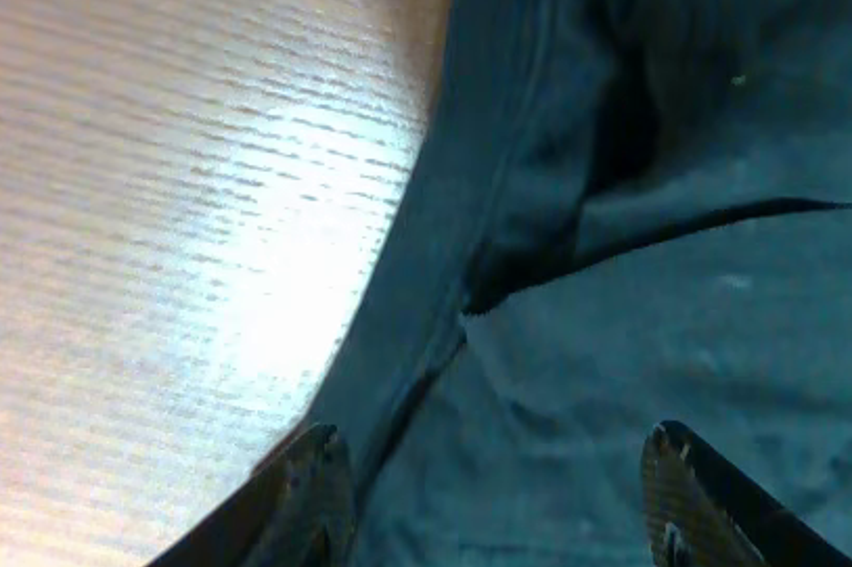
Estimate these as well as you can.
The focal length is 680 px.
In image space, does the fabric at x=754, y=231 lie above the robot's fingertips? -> Yes.
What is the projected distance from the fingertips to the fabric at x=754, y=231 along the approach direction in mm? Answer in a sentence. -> Along the tool axis, the fabric at x=754, y=231 sits beyond the tool tip by 70 mm.
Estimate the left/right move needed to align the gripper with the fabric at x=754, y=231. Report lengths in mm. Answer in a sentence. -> The sideways correction needed to align the end effector with the fabric at x=754, y=231 is 61 mm to the right.
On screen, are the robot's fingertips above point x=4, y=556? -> Yes.
